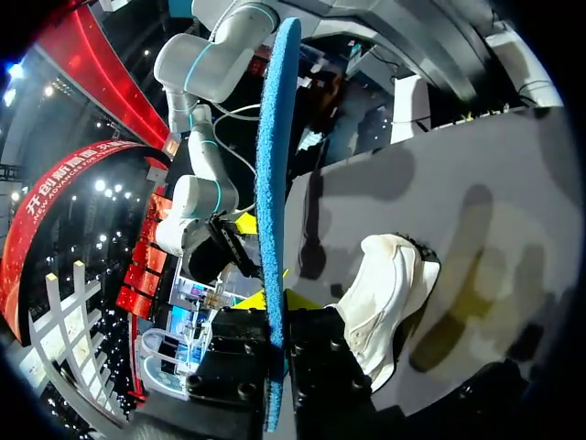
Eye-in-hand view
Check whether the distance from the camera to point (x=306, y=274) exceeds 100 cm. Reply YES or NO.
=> NO
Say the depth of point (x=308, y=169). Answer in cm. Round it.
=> 292 cm
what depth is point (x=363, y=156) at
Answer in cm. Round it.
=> 49 cm
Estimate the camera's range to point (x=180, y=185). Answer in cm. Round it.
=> 43 cm
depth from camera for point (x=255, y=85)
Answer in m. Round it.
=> 2.09 m
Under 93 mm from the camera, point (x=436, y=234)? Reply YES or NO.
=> NO
